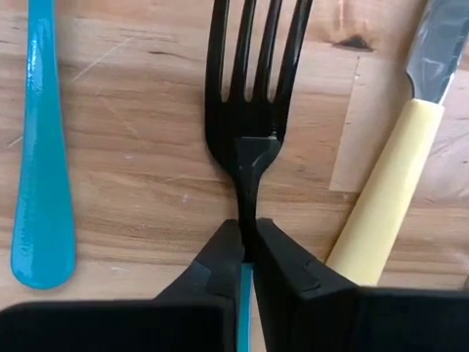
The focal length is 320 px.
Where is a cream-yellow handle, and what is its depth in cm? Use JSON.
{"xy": [358, 258], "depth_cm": 10.9}
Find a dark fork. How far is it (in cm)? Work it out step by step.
Pixel: (244, 122)
Edge pixels: (205, 116), (284, 132)
Size in pixels = sqrt((284 - 205)^2 + (132 - 116)^2) = 81 px
True size ≈ 2.5 cm
Depth = focal length * true size / size in pixels = 320 * 2.5 / 81 = 9.9 cm
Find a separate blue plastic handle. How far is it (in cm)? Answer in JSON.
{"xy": [43, 241], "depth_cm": 10.3}
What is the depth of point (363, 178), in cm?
10.9
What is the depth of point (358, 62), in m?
0.10
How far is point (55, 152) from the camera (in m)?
0.10
